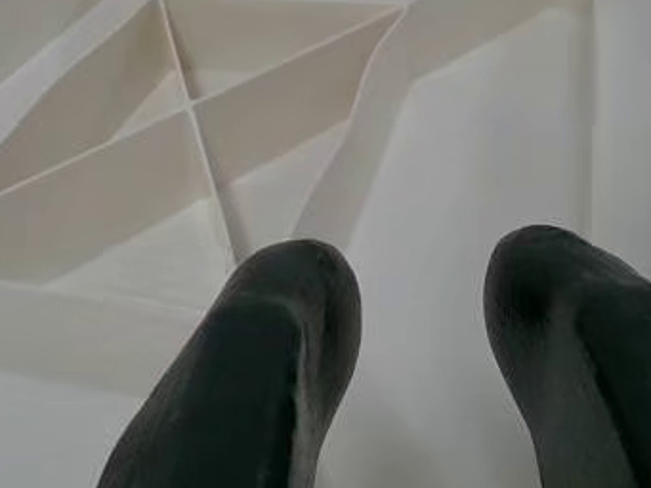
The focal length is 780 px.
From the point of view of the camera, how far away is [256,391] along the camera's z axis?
64 mm

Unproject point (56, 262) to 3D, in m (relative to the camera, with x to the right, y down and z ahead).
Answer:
(-0.067, 0.004, 0.196)

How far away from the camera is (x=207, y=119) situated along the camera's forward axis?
21.5 centimetres

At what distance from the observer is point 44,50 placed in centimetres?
31.9

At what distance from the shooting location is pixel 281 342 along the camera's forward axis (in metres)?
0.069

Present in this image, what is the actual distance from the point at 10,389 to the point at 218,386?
0.116m

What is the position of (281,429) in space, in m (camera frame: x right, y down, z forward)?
(-0.003, 0.015, 0.062)

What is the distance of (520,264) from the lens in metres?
0.089

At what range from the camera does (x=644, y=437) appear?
0.200ft

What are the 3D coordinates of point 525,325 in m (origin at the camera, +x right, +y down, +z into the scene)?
(0.022, 0.009, 0.086)

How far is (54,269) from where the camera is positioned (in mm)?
195

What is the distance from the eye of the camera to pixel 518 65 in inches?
10.40

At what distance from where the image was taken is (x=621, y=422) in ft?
0.205
